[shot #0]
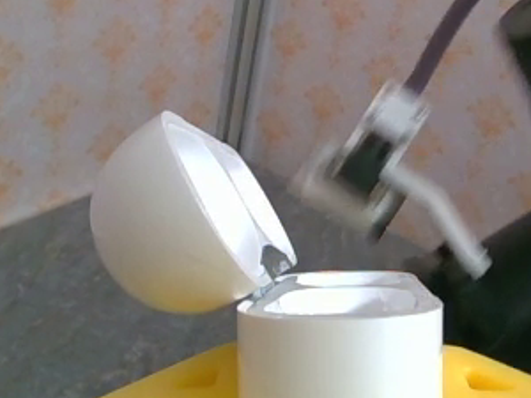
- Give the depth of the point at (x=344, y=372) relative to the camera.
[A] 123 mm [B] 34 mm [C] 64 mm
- [C]
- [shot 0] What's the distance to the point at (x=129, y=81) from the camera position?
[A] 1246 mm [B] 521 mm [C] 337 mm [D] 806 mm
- [D]
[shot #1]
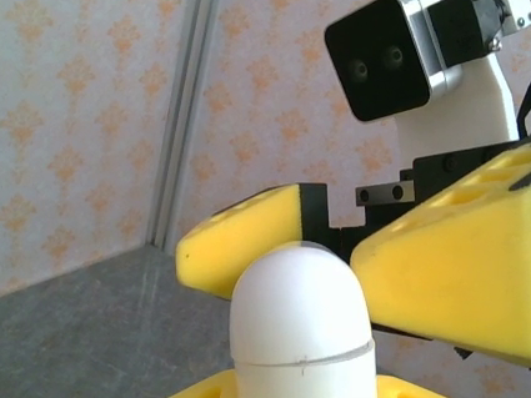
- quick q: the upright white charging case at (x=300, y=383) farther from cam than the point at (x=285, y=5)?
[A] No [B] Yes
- [A]
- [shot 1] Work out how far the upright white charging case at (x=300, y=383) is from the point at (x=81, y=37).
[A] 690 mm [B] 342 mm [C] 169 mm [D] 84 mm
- [A]
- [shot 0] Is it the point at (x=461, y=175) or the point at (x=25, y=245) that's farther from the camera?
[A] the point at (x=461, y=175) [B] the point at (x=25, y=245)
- [A]
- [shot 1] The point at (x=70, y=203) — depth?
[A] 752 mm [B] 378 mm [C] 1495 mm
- [A]
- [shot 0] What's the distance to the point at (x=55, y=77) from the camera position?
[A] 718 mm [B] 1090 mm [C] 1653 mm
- [A]
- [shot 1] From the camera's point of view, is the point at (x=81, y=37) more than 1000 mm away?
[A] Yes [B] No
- [B]
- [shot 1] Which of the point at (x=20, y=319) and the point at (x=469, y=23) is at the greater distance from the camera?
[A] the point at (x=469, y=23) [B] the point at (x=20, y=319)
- [B]
